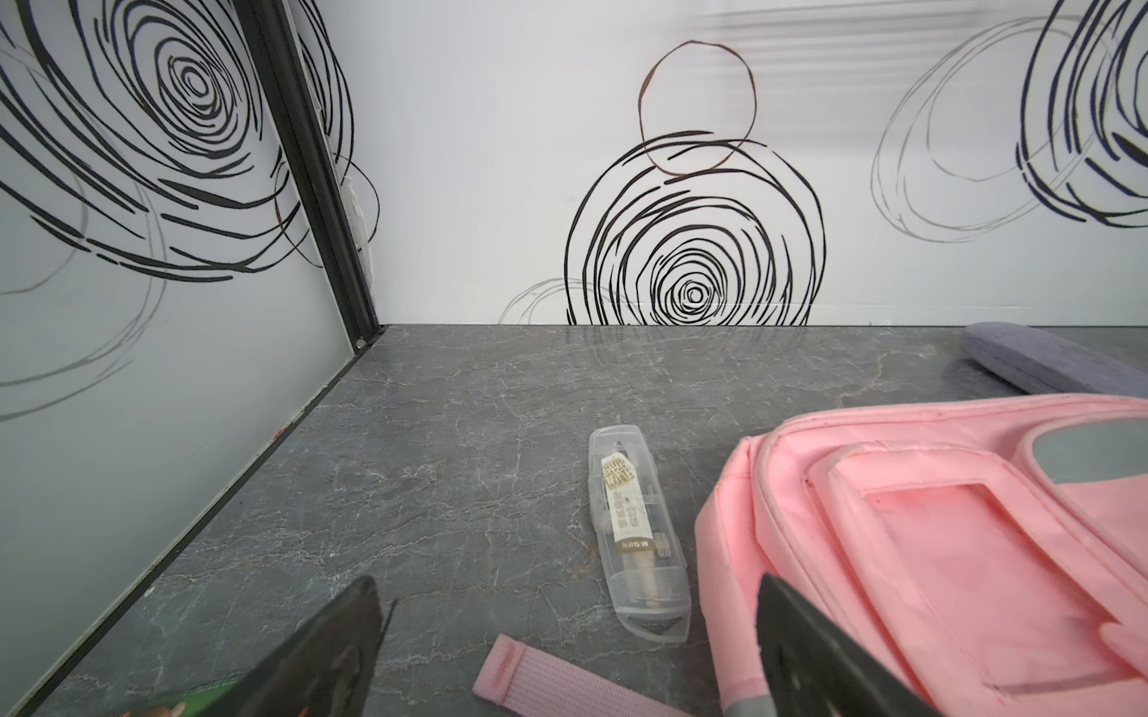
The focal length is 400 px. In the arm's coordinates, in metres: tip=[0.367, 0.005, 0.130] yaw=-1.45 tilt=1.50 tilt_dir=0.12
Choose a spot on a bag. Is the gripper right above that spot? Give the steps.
Bag: at (974, 569)
Going straight down, the gripper lands: below the image
Error right in the image ≈ 0.176 m
Error up in the image ≈ 0.049 m
Image right, in the arm's axes = (cos(yaw), sin(yaw)) = (cos(-1.45), sin(-1.45)) = (0.121, -0.993)
Image up, in the arm's axes = (-sin(yaw), cos(yaw)) = (0.993, 0.121)
Move = error right × image right + error up × image up = 0.176 × (0.121, -0.993) + 0.049 × (0.993, 0.121) = (0.070, -0.169) m
Goal = tip + move = (0.367, 0.005) + (0.070, -0.169) = (0.437, -0.164) m
Distance to move = √(0.070² + (-0.169)²) = 0.183 m
Lined up (within 0.02 m)? 0.183 ≥ 0.02, so no
